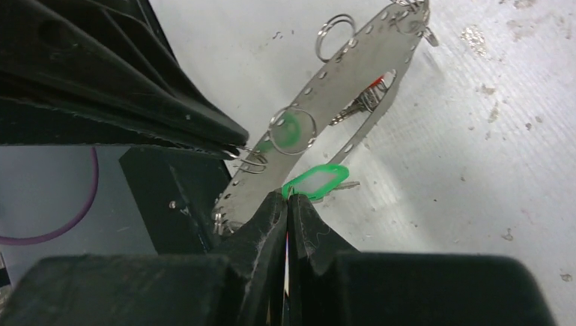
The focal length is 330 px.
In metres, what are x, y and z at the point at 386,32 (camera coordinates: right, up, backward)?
(0.047, 0.062, -0.153)

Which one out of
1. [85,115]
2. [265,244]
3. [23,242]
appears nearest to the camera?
[265,244]

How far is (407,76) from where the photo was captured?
0.759 feet

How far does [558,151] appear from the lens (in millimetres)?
192

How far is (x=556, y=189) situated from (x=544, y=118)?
0.044m

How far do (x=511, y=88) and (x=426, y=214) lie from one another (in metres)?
0.098

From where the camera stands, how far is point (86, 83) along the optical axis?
0.105 meters

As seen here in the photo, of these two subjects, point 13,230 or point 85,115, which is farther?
point 13,230

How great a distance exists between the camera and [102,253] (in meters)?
0.423

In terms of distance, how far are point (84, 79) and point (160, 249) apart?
0.299 metres

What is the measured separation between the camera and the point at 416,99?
0.229 m

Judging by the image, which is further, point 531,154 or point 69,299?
point 531,154

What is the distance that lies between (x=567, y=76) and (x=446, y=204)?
10.4 cm

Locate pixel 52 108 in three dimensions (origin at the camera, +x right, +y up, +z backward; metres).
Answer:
(-0.076, 0.018, -0.105)

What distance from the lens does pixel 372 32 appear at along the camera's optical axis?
15.2 centimetres

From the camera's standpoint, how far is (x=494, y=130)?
0.207 meters

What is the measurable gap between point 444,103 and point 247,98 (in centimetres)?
16.6

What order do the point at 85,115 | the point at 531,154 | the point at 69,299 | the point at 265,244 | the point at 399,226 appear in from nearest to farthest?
the point at 69,299
the point at 265,244
the point at 85,115
the point at 531,154
the point at 399,226

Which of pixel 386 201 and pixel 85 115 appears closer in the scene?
pixel 85 115

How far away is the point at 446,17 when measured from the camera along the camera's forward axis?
21.7cm

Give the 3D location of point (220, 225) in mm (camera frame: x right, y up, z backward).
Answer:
(-37, -35, -182)

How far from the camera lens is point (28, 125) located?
0.104 metres

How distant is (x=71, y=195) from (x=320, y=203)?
1.219 ft
